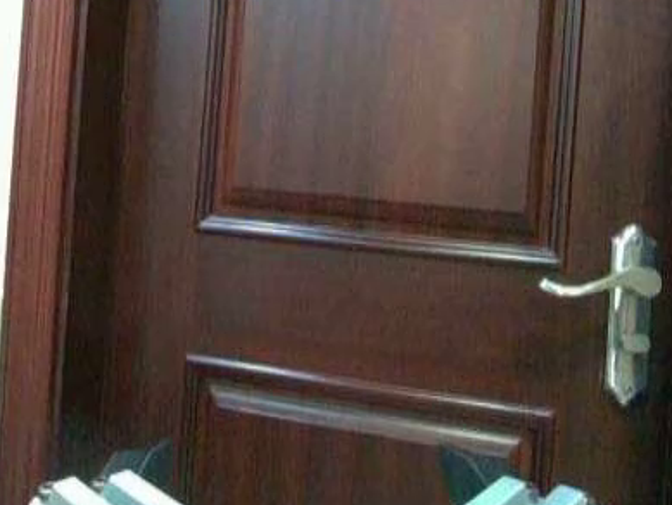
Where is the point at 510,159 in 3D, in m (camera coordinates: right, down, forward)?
(0.202, -0.081, 0.680)

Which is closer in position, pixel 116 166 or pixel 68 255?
pixel 68 255

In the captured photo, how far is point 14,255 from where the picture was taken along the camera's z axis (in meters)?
0.621

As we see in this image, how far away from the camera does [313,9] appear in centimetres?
71.4

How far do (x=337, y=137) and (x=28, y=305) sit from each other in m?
0.399

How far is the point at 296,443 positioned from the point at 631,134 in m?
0.470

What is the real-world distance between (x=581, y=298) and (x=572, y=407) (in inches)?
3.67

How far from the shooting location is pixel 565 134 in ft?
2.212

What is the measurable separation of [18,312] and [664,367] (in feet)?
2.389

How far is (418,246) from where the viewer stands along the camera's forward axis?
2.253 feet

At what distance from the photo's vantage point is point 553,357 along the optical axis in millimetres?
665

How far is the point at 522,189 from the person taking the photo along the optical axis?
2.221 ft

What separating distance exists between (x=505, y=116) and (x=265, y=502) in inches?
17.86

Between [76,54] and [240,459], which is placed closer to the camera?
[76,54]

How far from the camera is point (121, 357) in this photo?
0.717 metres

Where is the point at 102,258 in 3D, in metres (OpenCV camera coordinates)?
(-0.301, 0.006, 0.696)

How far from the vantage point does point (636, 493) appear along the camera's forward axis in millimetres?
648

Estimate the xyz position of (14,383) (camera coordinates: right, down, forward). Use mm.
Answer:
(-373, 113, 612)

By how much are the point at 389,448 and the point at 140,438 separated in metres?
0.321

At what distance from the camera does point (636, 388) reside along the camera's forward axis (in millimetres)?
646

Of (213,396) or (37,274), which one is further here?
(213,396)
